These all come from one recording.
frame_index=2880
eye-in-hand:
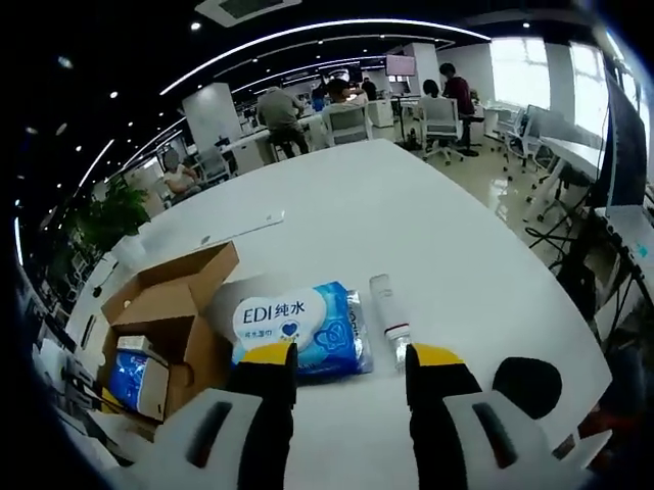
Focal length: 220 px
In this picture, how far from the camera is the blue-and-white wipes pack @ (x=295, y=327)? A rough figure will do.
198 mm
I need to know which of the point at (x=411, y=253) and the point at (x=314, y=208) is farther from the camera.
the point at (x=314, y=208)
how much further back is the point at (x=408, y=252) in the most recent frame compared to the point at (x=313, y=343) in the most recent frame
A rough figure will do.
148 mm
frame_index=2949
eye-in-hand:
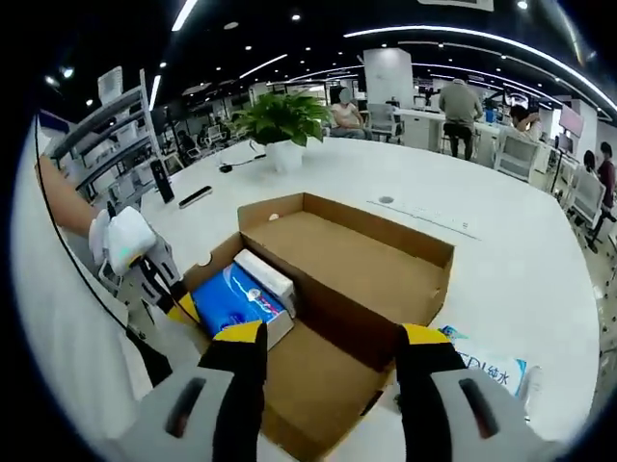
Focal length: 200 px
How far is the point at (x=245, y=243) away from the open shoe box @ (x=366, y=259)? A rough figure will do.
188 mm
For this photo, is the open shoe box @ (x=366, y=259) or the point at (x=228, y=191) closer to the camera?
the open shoe box @ (x=366, y=259)
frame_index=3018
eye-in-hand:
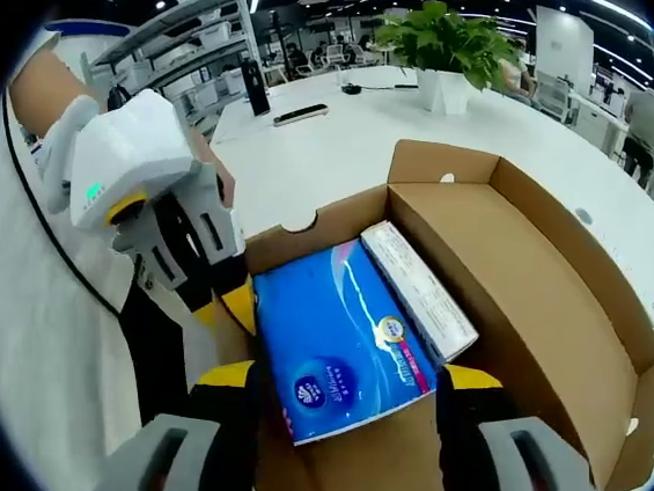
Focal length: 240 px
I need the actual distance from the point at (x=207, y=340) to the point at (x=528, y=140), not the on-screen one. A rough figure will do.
723 mm
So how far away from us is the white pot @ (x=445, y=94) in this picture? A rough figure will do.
467 mm
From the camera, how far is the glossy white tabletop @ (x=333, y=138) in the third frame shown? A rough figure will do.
476 mm
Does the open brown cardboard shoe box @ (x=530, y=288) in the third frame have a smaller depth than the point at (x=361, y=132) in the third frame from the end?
yes
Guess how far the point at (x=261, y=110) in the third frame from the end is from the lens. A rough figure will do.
2111 mm
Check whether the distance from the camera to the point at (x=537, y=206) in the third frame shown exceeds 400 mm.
no
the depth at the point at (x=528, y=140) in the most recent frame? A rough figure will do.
397 mm
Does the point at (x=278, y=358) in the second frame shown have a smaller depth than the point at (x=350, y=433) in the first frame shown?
no
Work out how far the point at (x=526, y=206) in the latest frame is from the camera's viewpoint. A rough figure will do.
191 mm
